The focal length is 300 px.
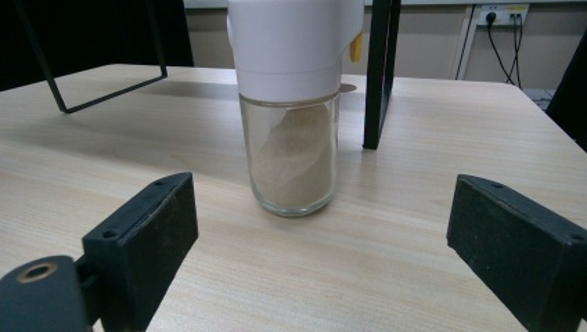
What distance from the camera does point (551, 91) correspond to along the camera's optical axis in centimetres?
119.6

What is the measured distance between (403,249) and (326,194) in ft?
0.233

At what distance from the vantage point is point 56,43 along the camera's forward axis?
3.553ft

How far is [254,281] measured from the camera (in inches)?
7.36

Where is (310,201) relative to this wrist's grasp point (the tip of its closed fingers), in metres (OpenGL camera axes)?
(0.005, -0.021, -0.125)

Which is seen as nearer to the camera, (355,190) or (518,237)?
(518,237)

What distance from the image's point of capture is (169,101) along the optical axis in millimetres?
521

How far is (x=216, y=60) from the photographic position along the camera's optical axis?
5.498 feet

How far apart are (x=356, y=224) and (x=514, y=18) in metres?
1.322

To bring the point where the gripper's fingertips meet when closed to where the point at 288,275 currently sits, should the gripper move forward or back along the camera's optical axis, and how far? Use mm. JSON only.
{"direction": "forward", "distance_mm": 79}

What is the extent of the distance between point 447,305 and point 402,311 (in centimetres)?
2.8

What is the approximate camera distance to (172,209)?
7.9 cm

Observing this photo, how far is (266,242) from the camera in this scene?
0.217m

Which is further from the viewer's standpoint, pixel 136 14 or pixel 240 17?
pixel 136 14

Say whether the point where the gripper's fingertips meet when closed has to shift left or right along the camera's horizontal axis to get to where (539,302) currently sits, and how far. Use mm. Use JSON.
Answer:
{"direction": "right", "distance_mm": 47}

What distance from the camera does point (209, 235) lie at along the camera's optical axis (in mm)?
224

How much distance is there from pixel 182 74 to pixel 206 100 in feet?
0.769

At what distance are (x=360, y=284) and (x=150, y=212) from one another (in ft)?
0.493

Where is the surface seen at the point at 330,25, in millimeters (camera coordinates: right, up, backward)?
(22, 85, -181)

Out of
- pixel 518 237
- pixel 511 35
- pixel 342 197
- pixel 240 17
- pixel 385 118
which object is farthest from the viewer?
pixel 511 35

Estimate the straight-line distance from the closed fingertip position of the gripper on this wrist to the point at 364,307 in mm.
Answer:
99

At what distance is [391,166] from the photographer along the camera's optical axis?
0.312 m

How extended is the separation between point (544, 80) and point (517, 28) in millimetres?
252

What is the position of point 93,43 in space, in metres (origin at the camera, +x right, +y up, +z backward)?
(-0.791, 0.486, -1.184)

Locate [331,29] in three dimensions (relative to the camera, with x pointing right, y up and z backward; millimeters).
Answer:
(23, 83, -183)

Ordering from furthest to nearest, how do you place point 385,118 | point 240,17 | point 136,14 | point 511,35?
1. point 136,14
2. point 511,35
3. point 385,118
4. point 240,17
